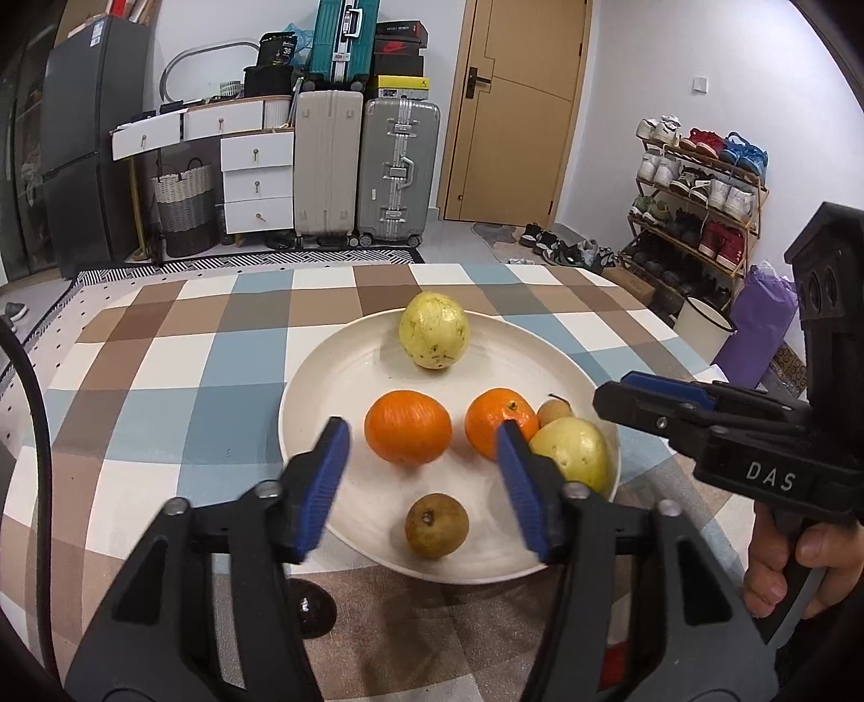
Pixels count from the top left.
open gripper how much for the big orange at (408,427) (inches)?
~1.9 in
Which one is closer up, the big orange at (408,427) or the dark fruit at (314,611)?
the dark fruit
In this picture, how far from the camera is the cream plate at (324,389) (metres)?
~0.227 m
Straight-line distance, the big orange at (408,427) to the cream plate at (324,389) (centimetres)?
~9.0 cm
